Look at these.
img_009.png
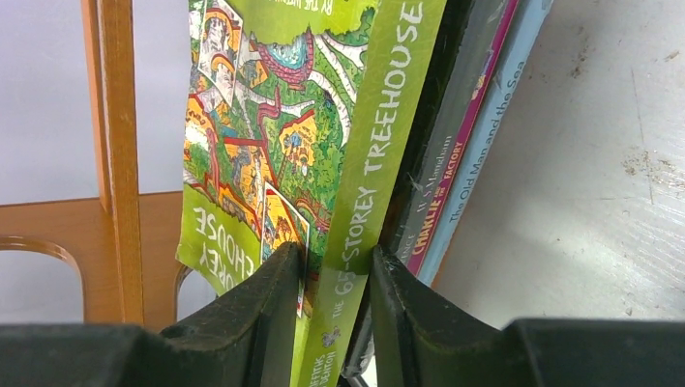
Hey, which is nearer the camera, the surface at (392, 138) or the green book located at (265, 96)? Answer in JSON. {"result": "surface at (392, 138)"}
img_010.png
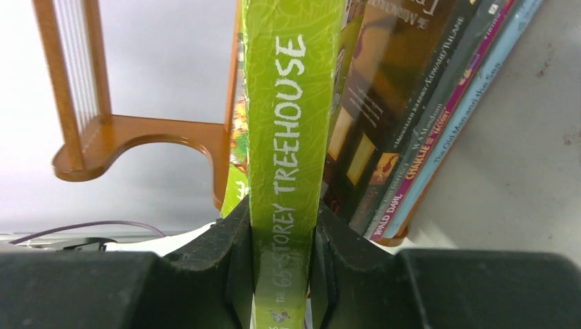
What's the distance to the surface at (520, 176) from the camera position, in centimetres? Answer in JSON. {"result_cm": 18.3}
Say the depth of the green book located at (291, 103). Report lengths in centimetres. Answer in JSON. {"result_cm": 7.8}
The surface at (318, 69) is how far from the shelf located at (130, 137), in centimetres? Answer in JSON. {"result_cm": 29.1}
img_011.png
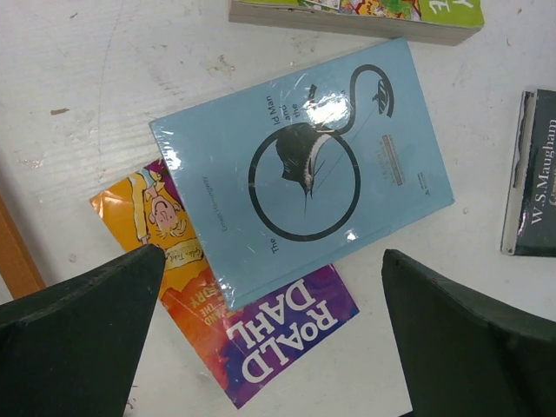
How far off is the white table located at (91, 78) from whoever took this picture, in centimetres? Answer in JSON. {"result_cm": 27.9}
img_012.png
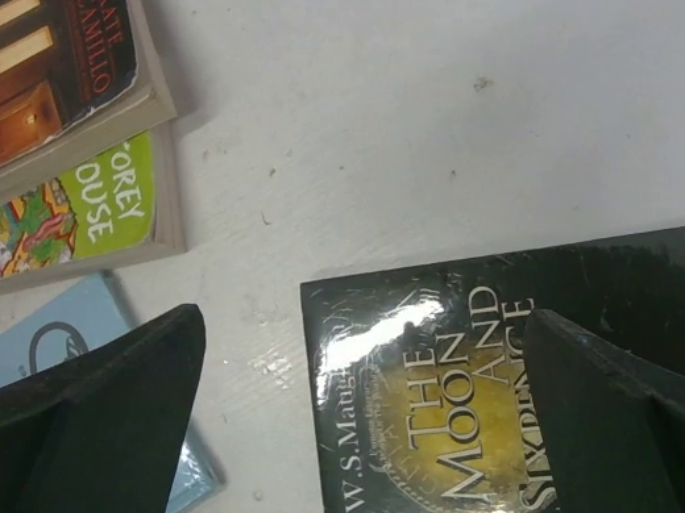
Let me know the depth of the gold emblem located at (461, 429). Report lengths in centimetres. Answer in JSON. {"result_cm": 28.0}
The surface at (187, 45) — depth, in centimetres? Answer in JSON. {"result_cm": 36.8}
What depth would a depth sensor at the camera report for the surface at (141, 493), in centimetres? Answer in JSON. {"result_cm": 11.2}
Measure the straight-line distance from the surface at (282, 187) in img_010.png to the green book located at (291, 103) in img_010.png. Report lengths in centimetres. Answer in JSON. {"result_cm": 2.8}
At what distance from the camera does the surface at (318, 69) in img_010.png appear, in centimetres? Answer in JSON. {"result_cm": 7.4}
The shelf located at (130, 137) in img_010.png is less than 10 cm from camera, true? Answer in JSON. {"result": false}
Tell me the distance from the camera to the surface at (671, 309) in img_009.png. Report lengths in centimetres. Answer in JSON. {"result_cm": 14.3}
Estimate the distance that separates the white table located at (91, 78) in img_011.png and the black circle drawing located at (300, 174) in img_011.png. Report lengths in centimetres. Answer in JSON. {"result_cm": 17.0}
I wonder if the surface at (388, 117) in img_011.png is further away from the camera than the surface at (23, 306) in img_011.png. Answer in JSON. {"result": true}
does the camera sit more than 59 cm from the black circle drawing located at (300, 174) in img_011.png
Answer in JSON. {"result": false}
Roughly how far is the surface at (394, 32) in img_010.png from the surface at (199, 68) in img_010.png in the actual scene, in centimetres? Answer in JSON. {"result_cm": 49.7}
